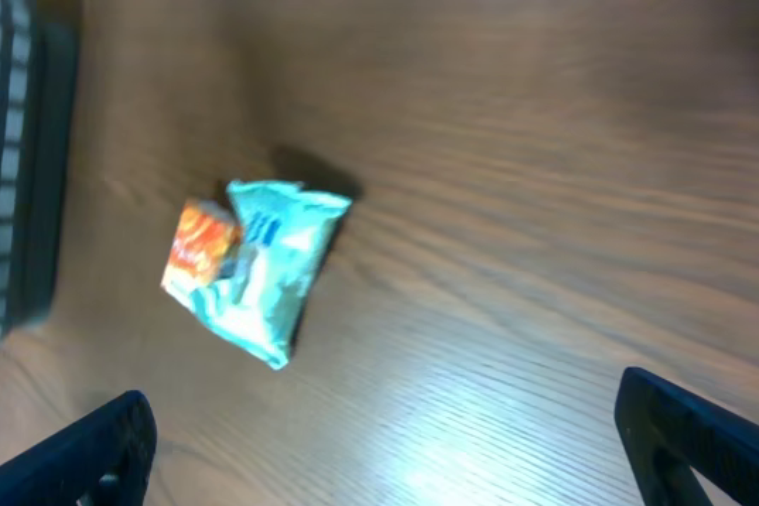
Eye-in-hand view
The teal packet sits 20.7 cm from the gripper's fingertips.
